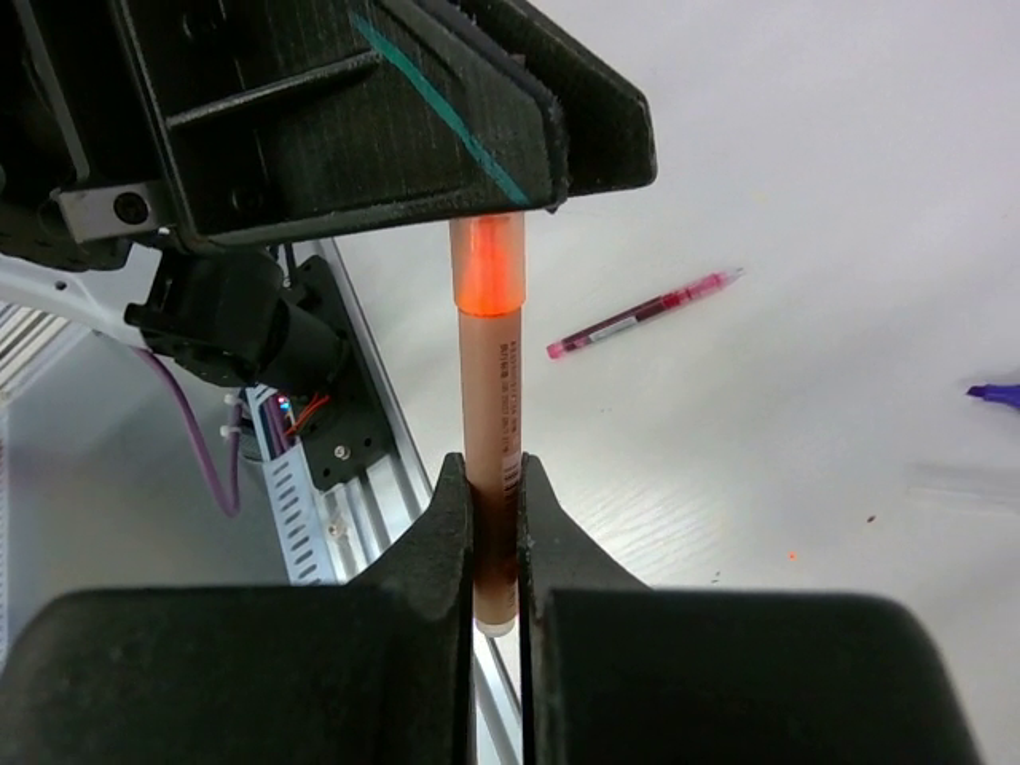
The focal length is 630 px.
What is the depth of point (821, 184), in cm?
34.9
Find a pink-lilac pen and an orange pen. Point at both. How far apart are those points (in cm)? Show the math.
Pink-lilac pen: at (721, 279), depth ≈ 36.0 cm
Orange pen: at (486, 246), depth ≈ 9.2 cm
Offset across the image ≈ 13.3 cm
Depth offset = 36.0 − 9.2 = 26.8 cm
Straight-line distance = √(offset across the image² + depth offset²) = √(13.3² + 26.8²) = 29.9 cm
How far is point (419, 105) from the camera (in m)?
0.084
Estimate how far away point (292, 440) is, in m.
0.484
